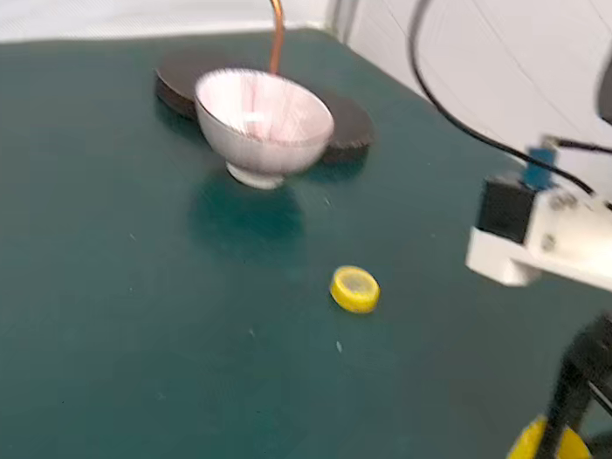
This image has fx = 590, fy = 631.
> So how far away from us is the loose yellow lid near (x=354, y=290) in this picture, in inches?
Estimated at 16.4 in.
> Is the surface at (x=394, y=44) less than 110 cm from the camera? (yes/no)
yes
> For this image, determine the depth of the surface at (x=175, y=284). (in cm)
Approximately 39.3 cm.
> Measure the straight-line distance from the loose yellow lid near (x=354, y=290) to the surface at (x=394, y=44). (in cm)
About 51.4 cm.
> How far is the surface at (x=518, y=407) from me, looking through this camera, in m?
Depth: 0.370 m.
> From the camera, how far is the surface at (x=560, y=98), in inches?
Approximately 26.9 in.
